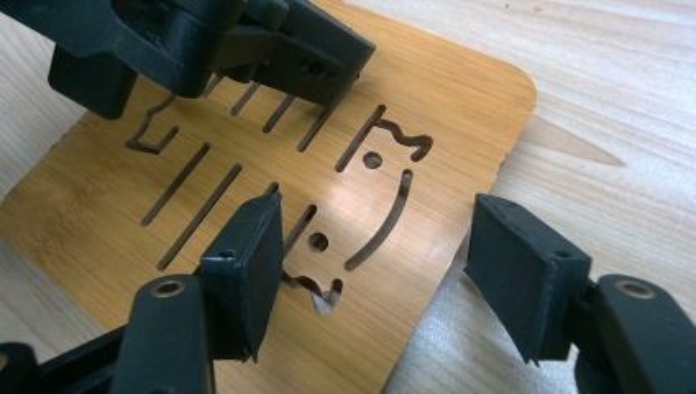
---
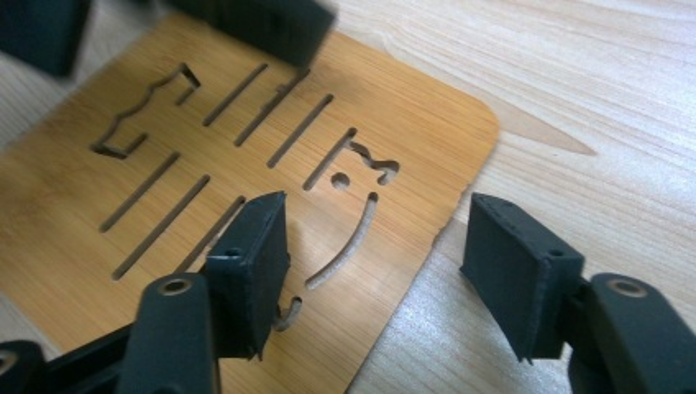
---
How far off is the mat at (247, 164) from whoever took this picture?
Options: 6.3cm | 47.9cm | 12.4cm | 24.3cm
12.4cm
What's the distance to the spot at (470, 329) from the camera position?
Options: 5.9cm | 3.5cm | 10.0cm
10.0cm
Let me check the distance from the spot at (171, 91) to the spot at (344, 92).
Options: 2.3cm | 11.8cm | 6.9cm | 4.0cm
6.9cm
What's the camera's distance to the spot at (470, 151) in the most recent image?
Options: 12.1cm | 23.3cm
12.1cm
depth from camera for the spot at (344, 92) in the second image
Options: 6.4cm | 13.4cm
13.4cm
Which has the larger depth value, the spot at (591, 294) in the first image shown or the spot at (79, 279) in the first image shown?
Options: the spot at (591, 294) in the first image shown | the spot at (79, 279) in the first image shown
the spot at (79, 279) in the first image shown
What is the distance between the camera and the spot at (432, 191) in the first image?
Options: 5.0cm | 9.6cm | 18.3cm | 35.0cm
9.6cm
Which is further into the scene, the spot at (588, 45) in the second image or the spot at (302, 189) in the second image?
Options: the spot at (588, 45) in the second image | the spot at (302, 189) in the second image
the spot at (588, 45) in the second image
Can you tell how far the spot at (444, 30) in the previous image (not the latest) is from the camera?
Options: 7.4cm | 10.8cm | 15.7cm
15.7cm
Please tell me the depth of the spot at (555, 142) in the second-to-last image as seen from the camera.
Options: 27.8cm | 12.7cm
12.7cm
